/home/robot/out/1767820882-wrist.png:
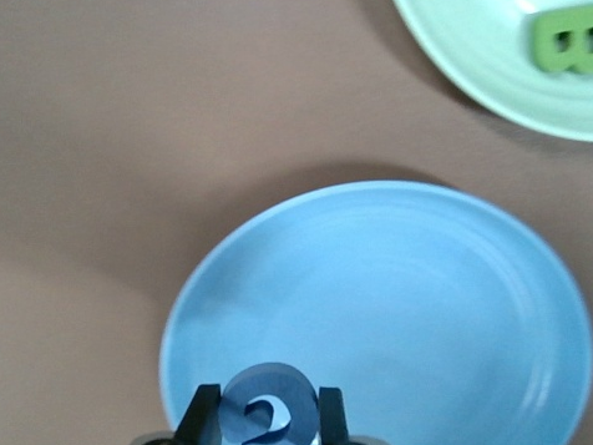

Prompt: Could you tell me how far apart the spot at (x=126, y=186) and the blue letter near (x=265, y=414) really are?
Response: About 12.6 cm.

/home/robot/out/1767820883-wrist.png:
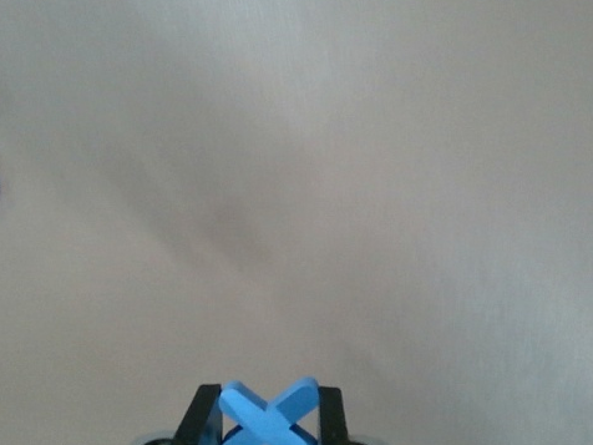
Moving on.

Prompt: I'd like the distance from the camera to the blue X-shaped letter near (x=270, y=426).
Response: About 15.1 cm.

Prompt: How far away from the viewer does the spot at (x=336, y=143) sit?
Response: About 23.6 cm.

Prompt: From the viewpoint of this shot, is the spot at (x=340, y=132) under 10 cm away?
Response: No.

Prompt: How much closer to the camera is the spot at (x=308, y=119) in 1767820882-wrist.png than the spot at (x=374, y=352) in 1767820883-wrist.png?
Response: 4.4 cm.

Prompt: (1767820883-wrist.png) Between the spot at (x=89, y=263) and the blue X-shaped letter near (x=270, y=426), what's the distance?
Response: About 15.5 cm.

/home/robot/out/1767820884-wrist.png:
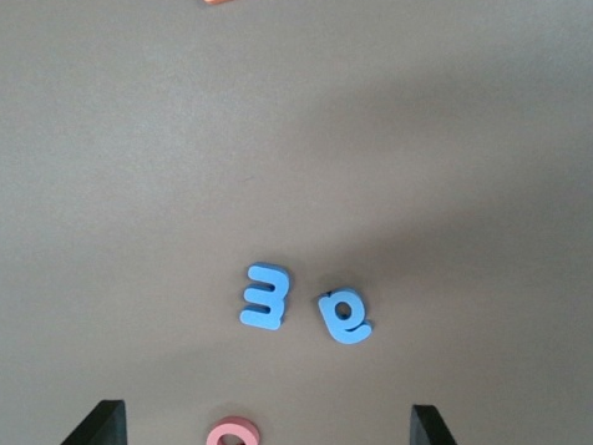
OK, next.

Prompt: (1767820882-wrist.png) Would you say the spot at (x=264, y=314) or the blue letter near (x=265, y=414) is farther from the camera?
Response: The spot at (x=264, y=314).

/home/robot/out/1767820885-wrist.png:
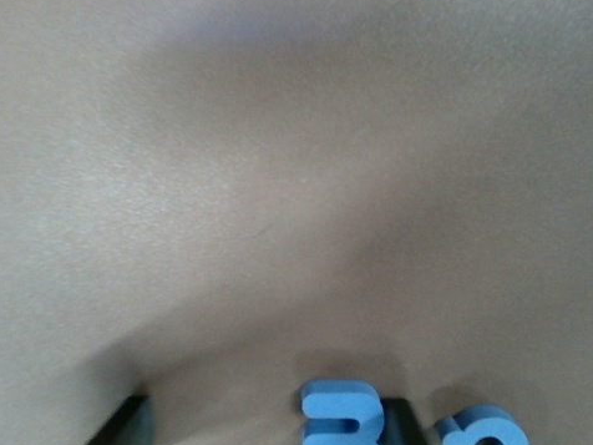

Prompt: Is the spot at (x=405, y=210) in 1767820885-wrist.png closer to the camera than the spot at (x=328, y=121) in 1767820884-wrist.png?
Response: Yes.

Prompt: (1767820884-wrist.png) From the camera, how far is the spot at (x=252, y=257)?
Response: About 28.0 cm.

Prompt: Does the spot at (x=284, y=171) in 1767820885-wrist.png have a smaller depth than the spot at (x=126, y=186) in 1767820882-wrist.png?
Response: Yes.

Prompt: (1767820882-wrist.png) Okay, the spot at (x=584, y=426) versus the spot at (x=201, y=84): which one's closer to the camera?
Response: The spot at (x=201, y=84).

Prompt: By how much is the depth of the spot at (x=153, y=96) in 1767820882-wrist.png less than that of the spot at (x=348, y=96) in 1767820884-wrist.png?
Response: 5.0 cm.

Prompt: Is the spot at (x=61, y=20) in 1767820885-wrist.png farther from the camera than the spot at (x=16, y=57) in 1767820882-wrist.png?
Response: No.

